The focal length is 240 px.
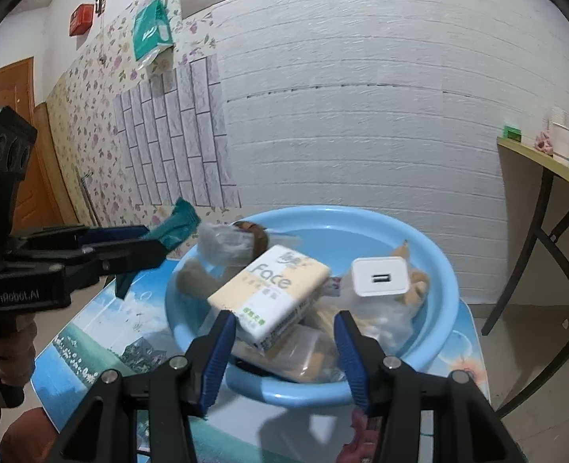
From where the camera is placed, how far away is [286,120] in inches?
27.73

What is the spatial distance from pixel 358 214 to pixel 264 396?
23.9 cm

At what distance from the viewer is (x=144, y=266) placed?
12.0cm

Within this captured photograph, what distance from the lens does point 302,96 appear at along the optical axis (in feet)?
2.136

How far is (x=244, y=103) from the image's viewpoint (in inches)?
28.09

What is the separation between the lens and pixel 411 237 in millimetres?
232

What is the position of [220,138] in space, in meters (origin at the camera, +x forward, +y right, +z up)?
(0.801, -0.226, 0.334)

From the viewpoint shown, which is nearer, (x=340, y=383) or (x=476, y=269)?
(x=340, y=383)

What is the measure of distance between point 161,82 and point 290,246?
95.6 cm

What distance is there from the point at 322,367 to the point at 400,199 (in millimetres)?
703

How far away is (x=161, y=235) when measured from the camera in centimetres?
13.1

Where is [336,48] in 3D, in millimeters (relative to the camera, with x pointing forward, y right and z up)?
(542, 146, 532)

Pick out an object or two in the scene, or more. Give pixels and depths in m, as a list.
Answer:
- white charger (381, 278): 0.141 m
- basin (442, 298): 0.151 m
- packet (177, 226): 0.138 m

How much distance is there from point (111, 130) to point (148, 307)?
111.7cm

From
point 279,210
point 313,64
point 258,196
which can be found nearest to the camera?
point 279,210

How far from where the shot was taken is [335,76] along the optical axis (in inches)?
23.25

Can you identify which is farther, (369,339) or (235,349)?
(235,349)

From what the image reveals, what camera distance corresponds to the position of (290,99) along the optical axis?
66.6cm
